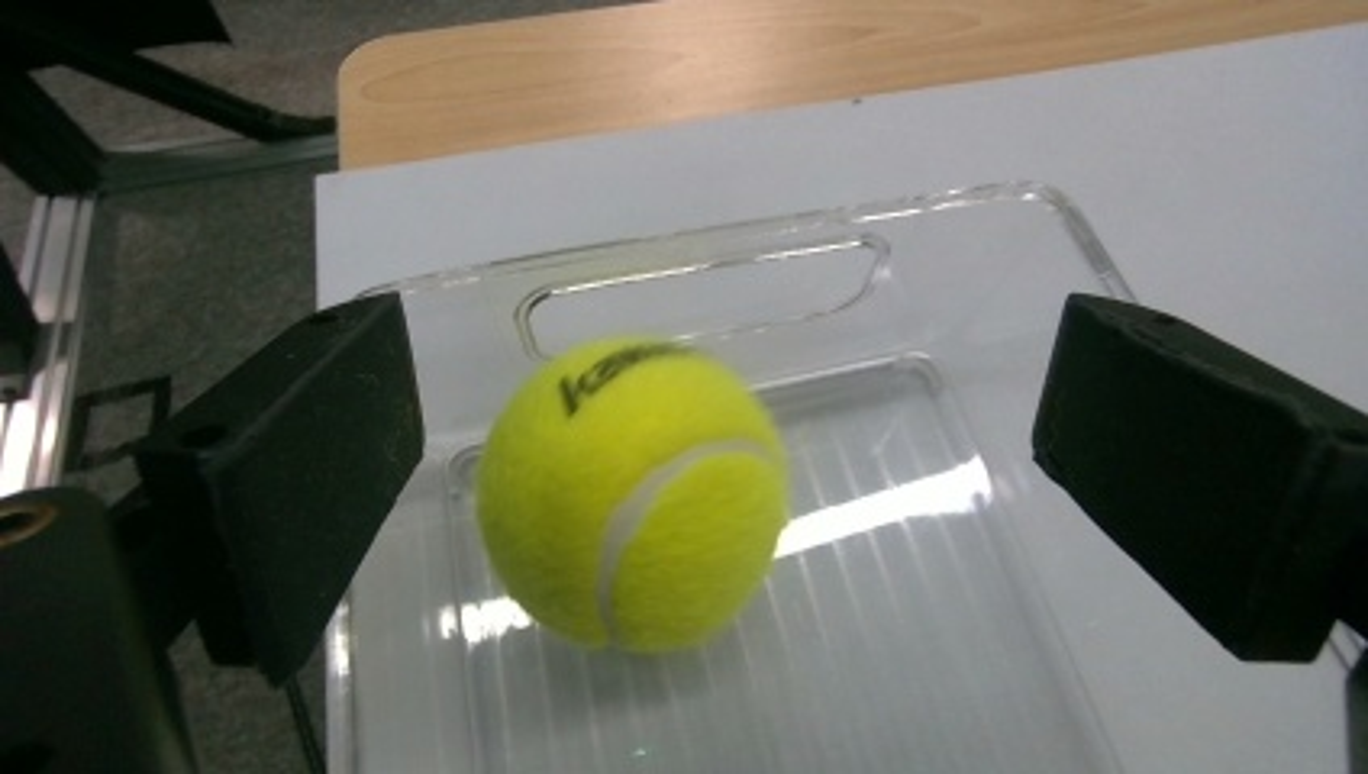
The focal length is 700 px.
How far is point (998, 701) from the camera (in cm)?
17.4
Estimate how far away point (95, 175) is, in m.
1.053
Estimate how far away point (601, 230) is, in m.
0.240
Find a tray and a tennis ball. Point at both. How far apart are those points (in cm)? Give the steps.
Tray: pixel (892, 669), depth ~ 17.7 cm
Tennis ball: pixel (633, 472), depth ~ 12.8 cm
Difference in the image plane ~ 8.3 cm
Depth difference = 17.7 - 12.8 = 4.9 cm
Straight-line distance = sqrt(difference in the image plane**2 + depth difference**2) = sqrt(8.3**2 + 4.9**2) = 9.6 cm
